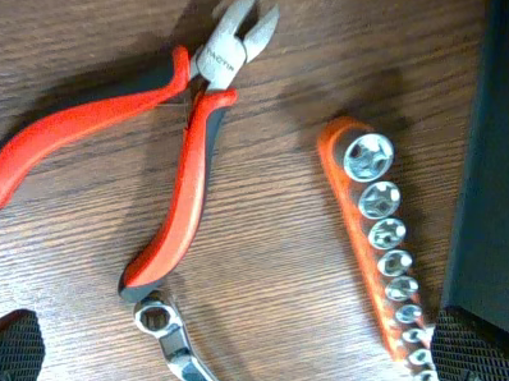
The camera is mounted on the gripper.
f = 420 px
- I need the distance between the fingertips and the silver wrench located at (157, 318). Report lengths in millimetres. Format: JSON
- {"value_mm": 74}
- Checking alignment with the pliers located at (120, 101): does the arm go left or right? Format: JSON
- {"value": "left"}
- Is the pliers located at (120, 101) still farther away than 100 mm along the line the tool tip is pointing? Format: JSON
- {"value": false}
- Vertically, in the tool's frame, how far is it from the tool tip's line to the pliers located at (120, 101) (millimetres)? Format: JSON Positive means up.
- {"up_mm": 40}
